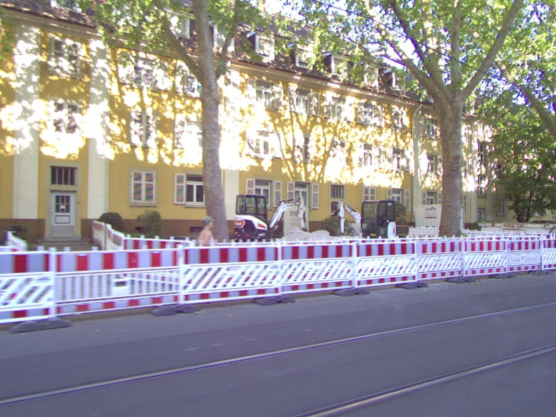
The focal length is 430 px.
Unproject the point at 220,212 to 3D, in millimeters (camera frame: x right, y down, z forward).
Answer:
(-1570, 108, 11449)

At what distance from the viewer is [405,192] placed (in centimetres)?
3383

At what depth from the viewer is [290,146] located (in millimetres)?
27367

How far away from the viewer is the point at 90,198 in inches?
786

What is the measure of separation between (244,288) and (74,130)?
1561 cm

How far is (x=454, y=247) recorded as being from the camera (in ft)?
39.4

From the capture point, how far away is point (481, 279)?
38.6 ft

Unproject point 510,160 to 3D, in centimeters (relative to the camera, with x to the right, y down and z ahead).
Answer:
(2026, -404, 3989)

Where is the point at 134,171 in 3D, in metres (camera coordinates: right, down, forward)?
(-7.37, -1.81, 21.43)

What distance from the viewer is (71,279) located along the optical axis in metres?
6.19

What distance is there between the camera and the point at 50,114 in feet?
62.2

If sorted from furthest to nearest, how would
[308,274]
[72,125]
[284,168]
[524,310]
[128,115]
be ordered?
[284,168] → [128,115] → [72,125] → [308,274] → [524,310]

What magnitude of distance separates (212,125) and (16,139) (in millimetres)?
11957

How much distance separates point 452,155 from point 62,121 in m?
17.1

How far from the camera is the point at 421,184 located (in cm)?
3586

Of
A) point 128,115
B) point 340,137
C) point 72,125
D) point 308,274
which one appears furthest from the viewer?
point 340,137

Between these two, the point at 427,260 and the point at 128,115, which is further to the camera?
the point at 128,115

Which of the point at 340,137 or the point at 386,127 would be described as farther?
the point at 386,127

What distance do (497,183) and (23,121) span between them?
4008 centimetres

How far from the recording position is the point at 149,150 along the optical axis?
2194 centimetres

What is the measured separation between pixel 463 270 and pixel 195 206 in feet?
48.8

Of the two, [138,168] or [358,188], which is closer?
[138,168]

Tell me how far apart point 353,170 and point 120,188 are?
16401mm
